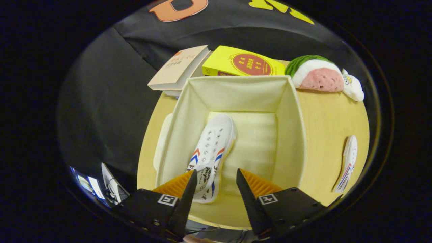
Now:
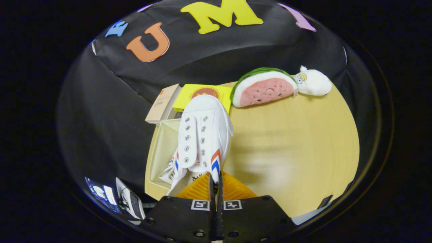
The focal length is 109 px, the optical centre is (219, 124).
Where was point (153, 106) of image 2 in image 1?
[164, 67]
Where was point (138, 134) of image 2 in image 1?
[134, 110]
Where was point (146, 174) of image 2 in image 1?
[141, 168]
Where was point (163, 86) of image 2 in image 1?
[180, 48]
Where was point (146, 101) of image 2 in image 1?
[152, 69]
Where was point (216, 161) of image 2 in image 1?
moved
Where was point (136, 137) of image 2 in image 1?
[131, 114]
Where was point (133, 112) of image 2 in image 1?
[133, 81]
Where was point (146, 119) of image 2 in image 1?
[150, 83]
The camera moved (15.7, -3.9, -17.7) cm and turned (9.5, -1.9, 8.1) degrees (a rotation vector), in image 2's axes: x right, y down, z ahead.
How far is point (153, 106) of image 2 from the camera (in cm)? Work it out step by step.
Match in image 1: (164, 67)
Lens distortion: too large to triangulate
Depth ≈ 56.1 cm
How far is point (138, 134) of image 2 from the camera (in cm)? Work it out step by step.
Match in image 1: (134, 110)
Lens distortion: too large to triangulate
Depth ≈ 78.2 cm
